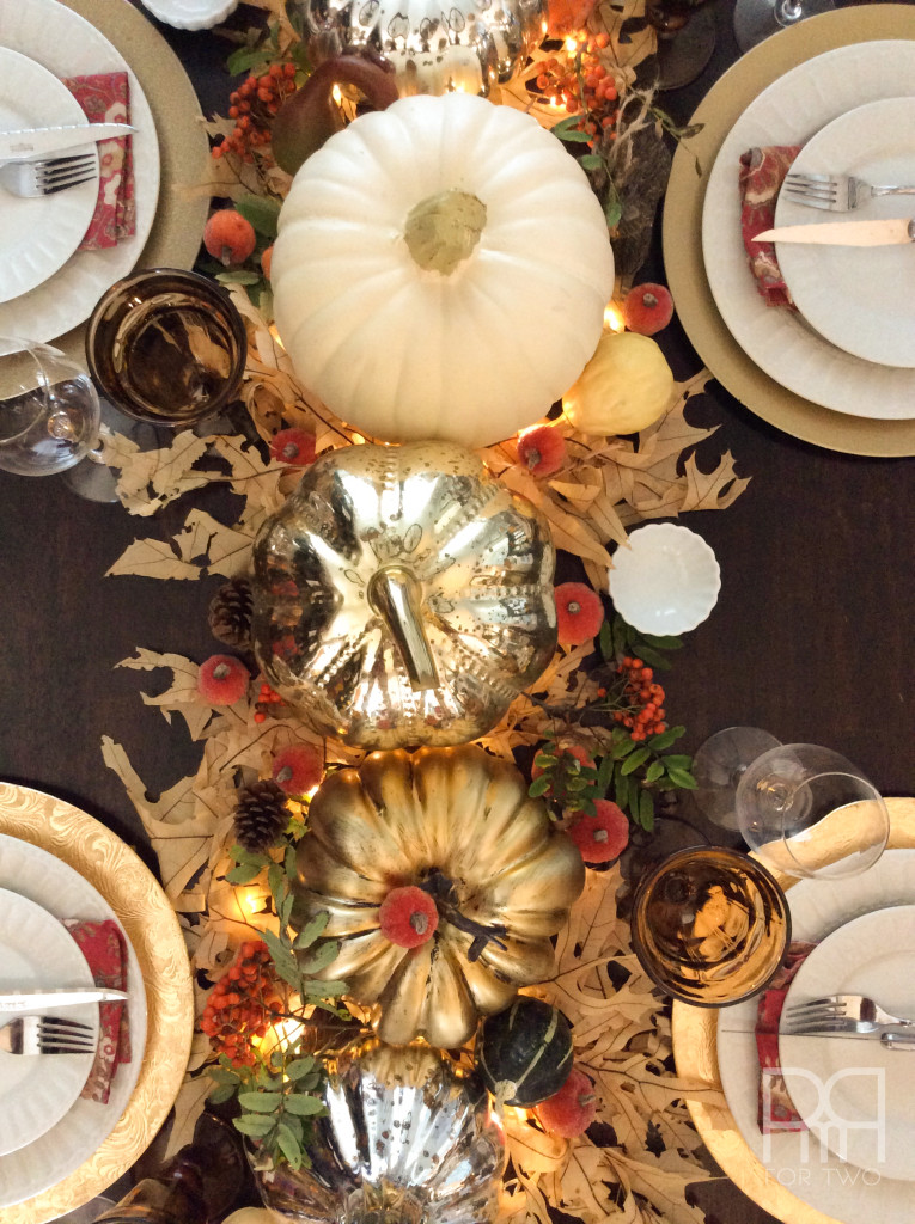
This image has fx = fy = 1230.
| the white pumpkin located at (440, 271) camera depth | 28.0 in |
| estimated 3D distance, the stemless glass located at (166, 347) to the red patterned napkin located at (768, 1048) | 25.2 in |
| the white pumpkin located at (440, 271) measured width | 8.3 in |
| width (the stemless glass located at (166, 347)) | 4.2 in |
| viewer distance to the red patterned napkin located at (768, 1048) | 33.6 in |
